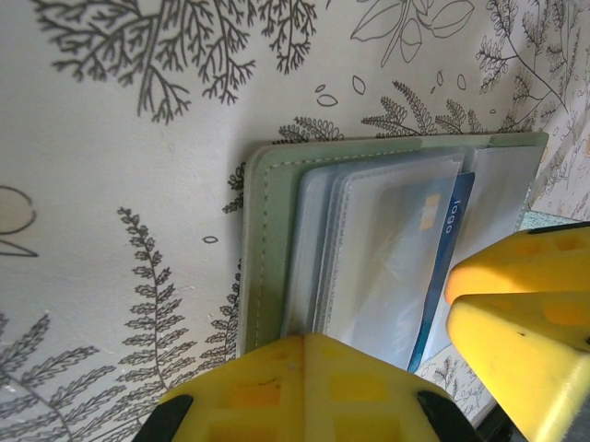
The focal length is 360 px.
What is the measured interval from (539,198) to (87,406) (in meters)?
0.238

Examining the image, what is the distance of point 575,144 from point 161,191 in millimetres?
252

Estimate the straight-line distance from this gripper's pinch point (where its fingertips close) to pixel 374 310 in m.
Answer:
0.025

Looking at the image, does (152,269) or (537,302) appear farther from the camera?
(537,302)

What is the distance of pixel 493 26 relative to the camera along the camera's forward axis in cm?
11.2

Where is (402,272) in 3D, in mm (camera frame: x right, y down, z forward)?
(31, 15, 108)

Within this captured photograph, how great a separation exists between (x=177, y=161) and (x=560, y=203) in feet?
0.896

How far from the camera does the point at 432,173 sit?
10.0 centimetres

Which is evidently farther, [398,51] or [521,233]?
[521,233]

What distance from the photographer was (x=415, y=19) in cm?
8.9

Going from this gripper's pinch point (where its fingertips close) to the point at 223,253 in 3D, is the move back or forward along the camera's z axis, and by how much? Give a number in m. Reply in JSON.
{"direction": "back", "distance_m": 0.017}

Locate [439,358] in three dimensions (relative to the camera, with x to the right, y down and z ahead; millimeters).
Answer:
(77, 75, 195)

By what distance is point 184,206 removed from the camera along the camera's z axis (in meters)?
0.067

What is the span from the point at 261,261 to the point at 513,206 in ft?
0.438

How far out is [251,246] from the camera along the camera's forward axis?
3.00 inches

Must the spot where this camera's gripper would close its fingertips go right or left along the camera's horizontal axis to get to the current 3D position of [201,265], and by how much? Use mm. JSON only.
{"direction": "left", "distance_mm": 22}

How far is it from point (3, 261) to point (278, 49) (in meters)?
0.057

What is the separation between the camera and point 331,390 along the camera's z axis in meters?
0.071

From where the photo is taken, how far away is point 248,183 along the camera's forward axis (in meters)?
0.072

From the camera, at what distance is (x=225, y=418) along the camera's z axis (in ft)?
0.193

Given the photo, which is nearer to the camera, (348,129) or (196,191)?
(196,191)

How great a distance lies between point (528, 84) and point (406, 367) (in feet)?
0.406

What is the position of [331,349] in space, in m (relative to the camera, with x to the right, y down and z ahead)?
(0.008, 0.029, 0.081)

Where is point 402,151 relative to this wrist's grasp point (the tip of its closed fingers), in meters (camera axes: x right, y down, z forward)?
(0.027, -0.054, 0.006)

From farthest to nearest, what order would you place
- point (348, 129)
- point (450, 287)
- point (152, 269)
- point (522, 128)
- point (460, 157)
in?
point (522, 128) → point (450, 287) → point (460, 157) → point (348, 129) → point (152, 269)

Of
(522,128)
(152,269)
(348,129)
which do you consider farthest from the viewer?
(522,128)

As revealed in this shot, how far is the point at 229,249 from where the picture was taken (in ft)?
0.252
